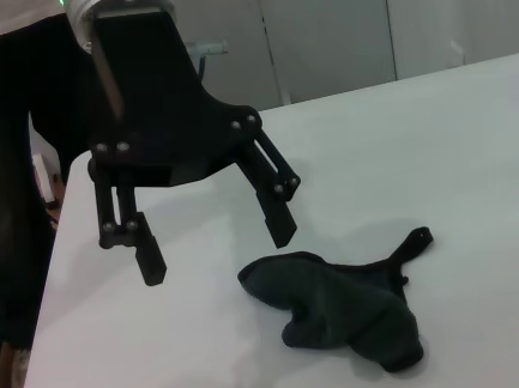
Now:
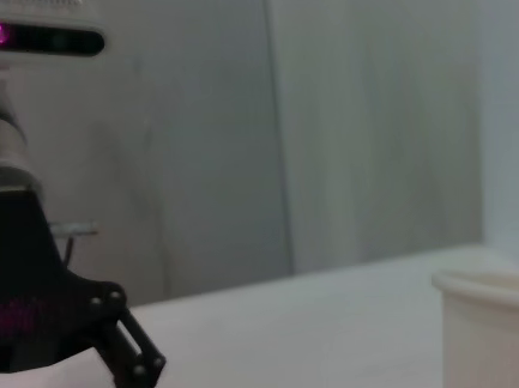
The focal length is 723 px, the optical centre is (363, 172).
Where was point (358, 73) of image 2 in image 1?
out of view
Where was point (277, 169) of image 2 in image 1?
out of view
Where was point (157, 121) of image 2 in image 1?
out of view
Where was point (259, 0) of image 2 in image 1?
out of view
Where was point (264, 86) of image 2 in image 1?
out of view
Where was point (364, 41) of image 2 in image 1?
out of view
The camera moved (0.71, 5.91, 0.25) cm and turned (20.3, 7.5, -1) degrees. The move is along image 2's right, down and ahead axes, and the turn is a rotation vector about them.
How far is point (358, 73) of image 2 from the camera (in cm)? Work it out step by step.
Same point in image 1: out of view, so can't triangulate
Estimated depth ≈ 143.9 cm
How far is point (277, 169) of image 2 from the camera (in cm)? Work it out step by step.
Same point in image 1: out of view, so can't triangulate
Estimated depth ≈ 182.3 cm
